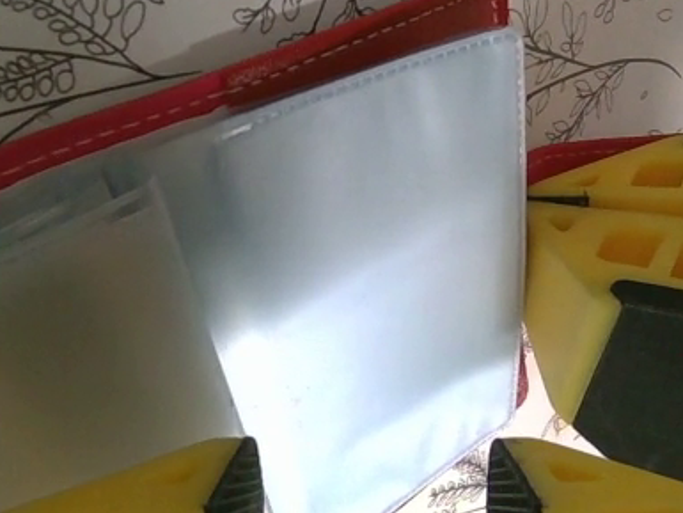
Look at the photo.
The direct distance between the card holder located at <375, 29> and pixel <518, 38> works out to 23 mm.
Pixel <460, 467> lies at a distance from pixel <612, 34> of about 110 mm.
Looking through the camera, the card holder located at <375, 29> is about 108 mm away.
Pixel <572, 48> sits 145 mm from the camera.
